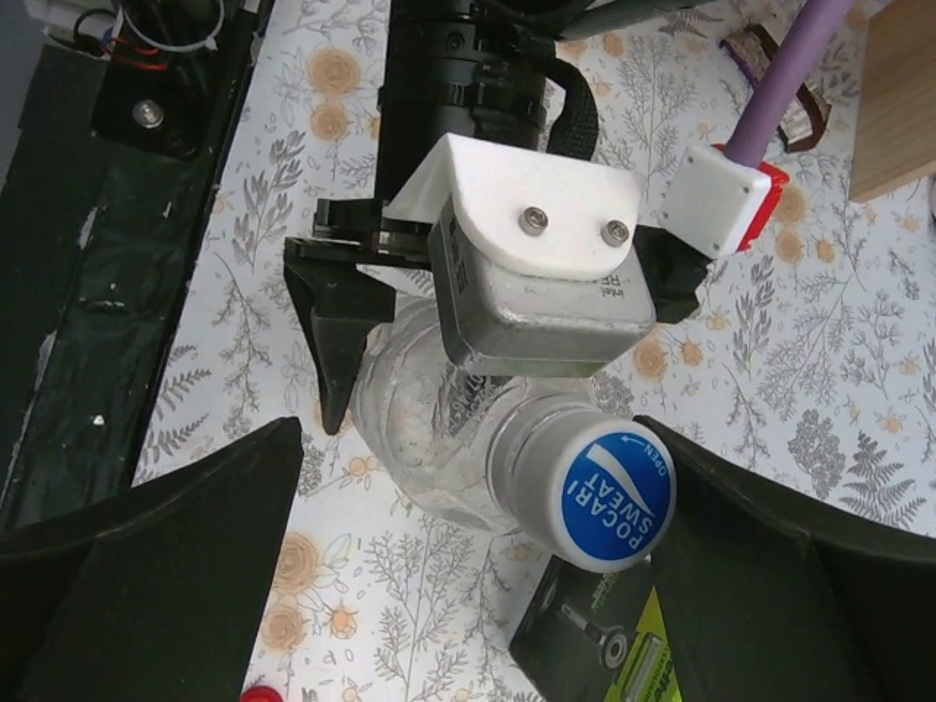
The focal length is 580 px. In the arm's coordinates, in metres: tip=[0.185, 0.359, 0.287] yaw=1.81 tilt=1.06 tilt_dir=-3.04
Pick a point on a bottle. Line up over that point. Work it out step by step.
Bottle: pixel (574, 486)
Spot straight below the gripper: (463, 431)
Gap right in the image ≈ 0.012 m
Gap up in the image ≈ -0.011 m
Image right, in the arm's axes = (cos(yaw), sin(yaw)) = (cos(1.81), sin(1.81)) = (-0.237, 0.972)
Image up, in the arm's axes = (-sin(yaw), cos(yaw)) = (-0.972, -0.237)
Move = gap right · image right + gap up · image up = 0.012 · (-0.237, 0.972) + (-0.011) · (-0.972, -0.237) = (0.008, 0.014) m
Target = tip + move = (0.185, 0.359) + (0.008, 0.014) = (0.193, 0.373) m
Distance to move = √(0.008² + 0.014²) = 0.016 m
Lined up before moving (within 0.02 m)? 0.016 < 0.02, so yes
